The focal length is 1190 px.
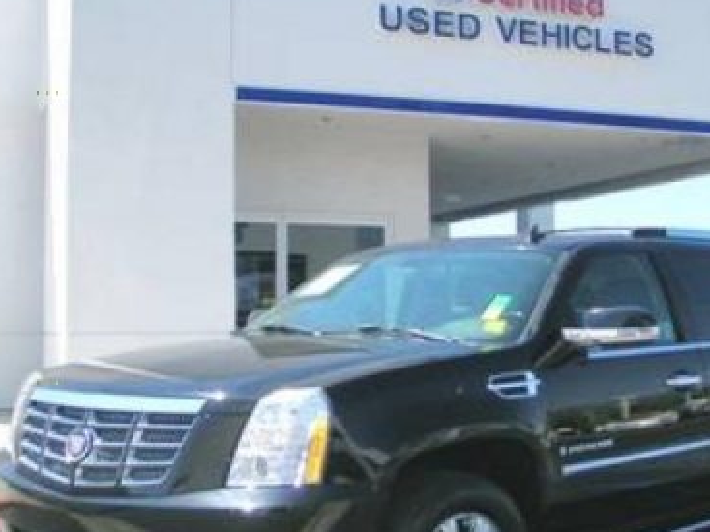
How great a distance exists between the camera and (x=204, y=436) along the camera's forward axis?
4508mm

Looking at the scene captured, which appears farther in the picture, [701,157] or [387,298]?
[701,157]

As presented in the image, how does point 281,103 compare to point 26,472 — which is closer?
point 26,472

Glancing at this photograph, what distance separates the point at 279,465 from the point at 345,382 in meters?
0.42

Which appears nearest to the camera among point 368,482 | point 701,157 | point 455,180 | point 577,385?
point 368,482

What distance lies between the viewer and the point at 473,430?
487 cm

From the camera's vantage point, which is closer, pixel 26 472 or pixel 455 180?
pixel 26 472

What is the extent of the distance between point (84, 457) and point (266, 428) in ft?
2.68

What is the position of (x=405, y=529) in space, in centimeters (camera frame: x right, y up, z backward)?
(20, -102, -459)

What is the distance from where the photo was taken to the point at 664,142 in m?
18.8

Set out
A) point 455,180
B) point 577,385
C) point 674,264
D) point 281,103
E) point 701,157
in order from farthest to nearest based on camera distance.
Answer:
point 455,180, point 701,157, point 281,103, point 674,264, point 577,385

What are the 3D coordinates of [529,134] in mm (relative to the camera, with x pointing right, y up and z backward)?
(2660, 2006, -18034)

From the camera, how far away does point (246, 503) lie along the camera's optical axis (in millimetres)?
4334

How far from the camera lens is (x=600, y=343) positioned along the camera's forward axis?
5.31 metres

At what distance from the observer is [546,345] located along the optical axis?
5.34 meters

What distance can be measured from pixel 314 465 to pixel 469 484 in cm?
78

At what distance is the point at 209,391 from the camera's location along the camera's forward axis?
4.60 m

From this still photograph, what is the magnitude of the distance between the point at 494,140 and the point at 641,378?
13.3 metres

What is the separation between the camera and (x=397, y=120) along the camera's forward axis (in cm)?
1720

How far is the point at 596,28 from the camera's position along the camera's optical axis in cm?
1682

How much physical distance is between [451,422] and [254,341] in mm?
1234

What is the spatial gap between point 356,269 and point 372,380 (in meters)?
1.85

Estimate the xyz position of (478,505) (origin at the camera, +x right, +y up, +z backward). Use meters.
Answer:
(0.51, -0.99, -4.88)
